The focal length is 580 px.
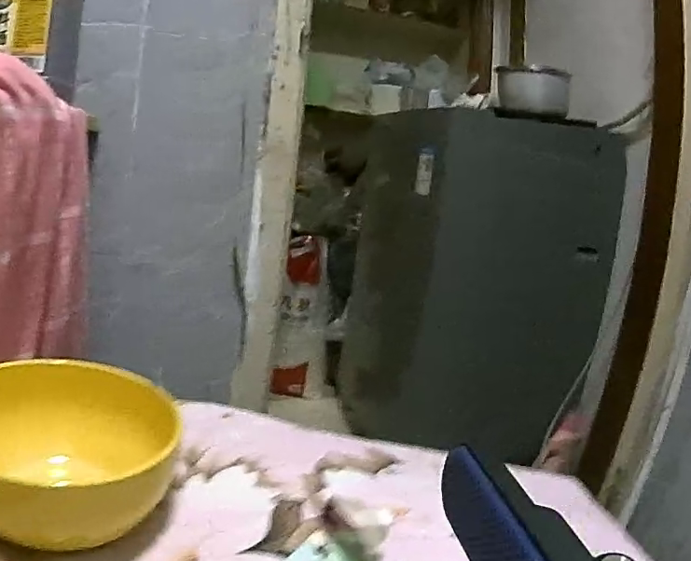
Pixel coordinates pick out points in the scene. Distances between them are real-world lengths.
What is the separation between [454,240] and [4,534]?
1019 mm

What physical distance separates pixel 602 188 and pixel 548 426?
558 millimetres

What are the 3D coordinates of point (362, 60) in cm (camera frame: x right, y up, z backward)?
(8.9, 79.3, -198.3)

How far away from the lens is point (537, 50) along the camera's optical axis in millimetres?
1689

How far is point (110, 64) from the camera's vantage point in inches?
24.59

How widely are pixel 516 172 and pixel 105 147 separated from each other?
2.709 feet

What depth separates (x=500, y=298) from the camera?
1.20 metres

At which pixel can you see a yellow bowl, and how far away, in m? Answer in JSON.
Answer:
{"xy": [59, 451], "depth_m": 0.314}

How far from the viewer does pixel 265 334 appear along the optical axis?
0.75 m

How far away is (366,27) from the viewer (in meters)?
1.94

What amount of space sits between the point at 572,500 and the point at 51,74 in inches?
23.47

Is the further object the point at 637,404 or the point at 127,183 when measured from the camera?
the point at 637,404

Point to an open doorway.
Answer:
(467, 102)

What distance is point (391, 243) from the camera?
1361mm

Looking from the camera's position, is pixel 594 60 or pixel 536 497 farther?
pixel 594 60

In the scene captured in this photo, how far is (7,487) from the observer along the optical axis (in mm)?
207

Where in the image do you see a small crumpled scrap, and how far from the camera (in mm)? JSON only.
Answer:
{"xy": [331, 557], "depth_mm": 283}

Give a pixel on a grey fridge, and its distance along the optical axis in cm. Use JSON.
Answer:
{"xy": [477, 290], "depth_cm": 118.0}

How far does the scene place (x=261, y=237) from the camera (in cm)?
71.7

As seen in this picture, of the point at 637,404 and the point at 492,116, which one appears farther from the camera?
the point at 492,116

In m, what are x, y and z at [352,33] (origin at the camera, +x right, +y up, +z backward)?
(0.062, 0.884, -1.939)
